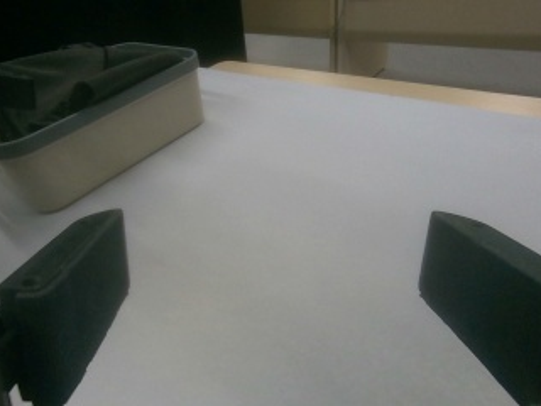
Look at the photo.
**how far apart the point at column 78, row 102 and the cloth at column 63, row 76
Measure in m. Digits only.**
0.101

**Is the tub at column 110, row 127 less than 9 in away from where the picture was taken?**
No.

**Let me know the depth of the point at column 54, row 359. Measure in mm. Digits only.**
60

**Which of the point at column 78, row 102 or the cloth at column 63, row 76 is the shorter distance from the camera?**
point at column 78, row 102

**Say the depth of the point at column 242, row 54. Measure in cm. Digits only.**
147.5

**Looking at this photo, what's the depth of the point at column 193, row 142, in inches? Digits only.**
17.9

